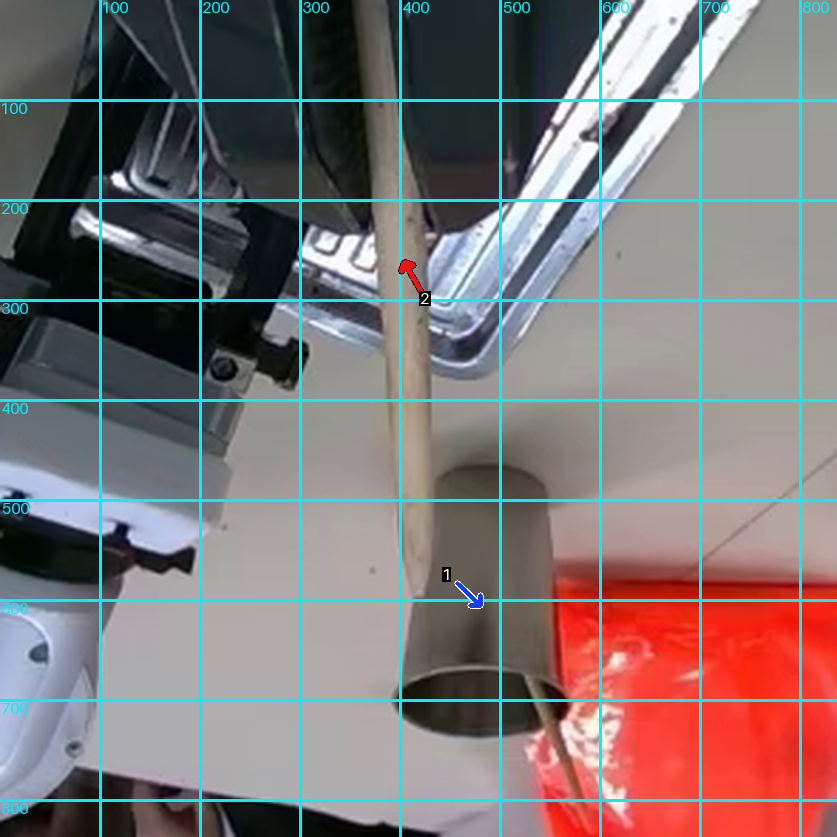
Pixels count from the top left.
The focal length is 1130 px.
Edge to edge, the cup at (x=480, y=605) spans 2.0 inches.
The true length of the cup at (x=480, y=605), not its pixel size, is 4.2 inches.
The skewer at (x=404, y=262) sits 3.9 inches from the camera.
